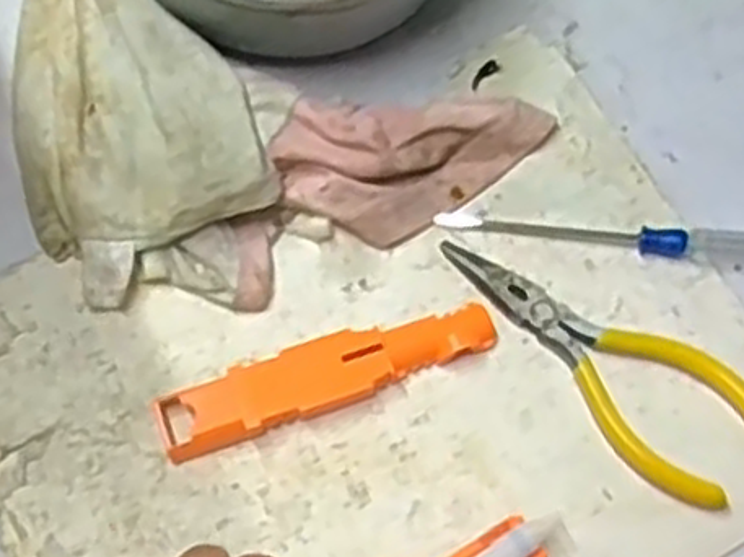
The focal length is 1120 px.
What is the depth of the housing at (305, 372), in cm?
38.5
